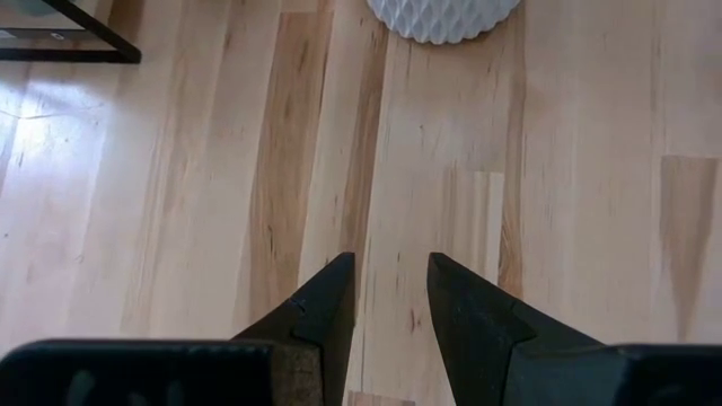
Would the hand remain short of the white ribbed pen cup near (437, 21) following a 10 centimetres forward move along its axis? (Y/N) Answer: Y
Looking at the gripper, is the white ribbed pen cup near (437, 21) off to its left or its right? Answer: right
